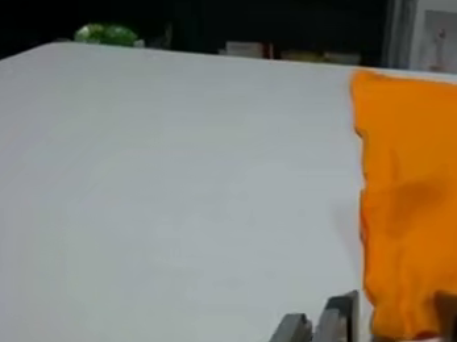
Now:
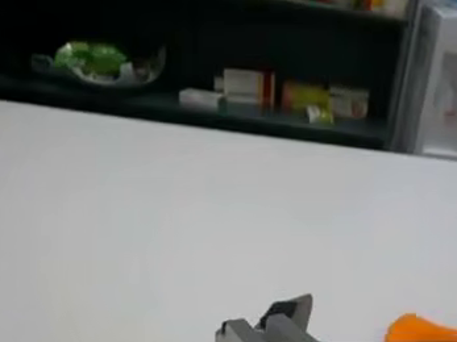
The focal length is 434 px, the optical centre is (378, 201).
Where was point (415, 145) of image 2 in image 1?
hidden
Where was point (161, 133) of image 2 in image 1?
[197, 59]
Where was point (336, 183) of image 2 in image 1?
[331, 83]
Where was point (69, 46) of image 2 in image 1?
[85, 28]
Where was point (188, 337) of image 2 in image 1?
[244, 144]
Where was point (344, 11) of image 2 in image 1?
out of view
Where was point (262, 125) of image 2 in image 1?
hidden
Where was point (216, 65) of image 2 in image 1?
[218, 39]
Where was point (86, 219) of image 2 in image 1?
[162, 99]
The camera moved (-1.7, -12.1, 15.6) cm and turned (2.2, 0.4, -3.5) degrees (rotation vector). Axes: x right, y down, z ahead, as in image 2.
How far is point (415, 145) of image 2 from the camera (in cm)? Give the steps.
Same point in image 1: hidden, so can't triangulate
Depth by eye ≈ 144.4 cm
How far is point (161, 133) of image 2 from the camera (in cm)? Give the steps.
Same point in image 1: (197, 59)
Lens distortion: small
With the camera's turn undone = (197, 59) rotated by (-2.2, -0.4, 3.5) degrees = (204, 66)
Disparity in y = 66 − 133 = -67 px
Pixels from centre = 66 − 201 = -135 px
Depth = (focal length × move down − pixels from centre × move ahead) ÷ disparity = (434 × (-12.1) − (-135) × 15.6) ÷ (-67) = (-5251.4 − (-2106)) ÷ (-67) = -3145.4 ÷ (-67) = 46.9 cm
